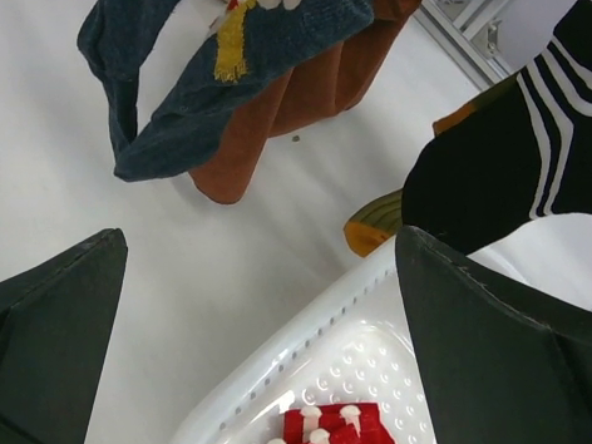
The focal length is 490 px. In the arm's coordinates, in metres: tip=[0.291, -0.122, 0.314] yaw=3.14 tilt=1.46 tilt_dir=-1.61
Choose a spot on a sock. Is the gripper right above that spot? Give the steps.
Sock: at (302, 6)
Where the gripper would land: (145, 399)
Gap right in the picture ≈ 0.006 m
Gap up in the picture ≈ 0.073 m
Picture right, in the arm's axes = (cos(yaw), sin(yaw)) = (cos(3.14), sin(3.14)) = (-1.000, 0.002)
Picture up, in the arm's axes = (-sin(yaw), cos(yaw)) = (-0.002, -1.000)
Move = gap right * picture right + gap up * picture up = 0.006 * (-1.000, 0.002) + 0.073 * (-0.002, -1.000) = (-0.006, -0.073) m
New position = tip + move = (0.291, -0.122) + (-0.006, -0.073) = (0.285, -0.195) m
Distance to move = sqrt((-0.006)^2 + (-0.073)^2) = 0.073 m
Lined up (within 0.02 m)? 0.073 >= 0.02, so no
